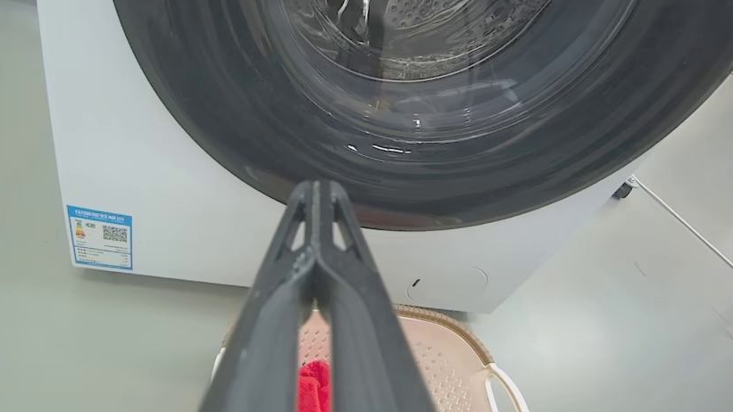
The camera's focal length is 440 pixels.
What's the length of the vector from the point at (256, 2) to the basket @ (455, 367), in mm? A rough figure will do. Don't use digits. Four hundred forty-three millimetres
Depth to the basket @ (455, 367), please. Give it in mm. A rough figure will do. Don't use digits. Five hundred thirty-one millimetres
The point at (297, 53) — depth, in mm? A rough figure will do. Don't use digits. Three hundred eighty-two millimetres
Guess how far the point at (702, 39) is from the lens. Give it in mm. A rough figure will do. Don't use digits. Three hundred sixty-seven millimetres
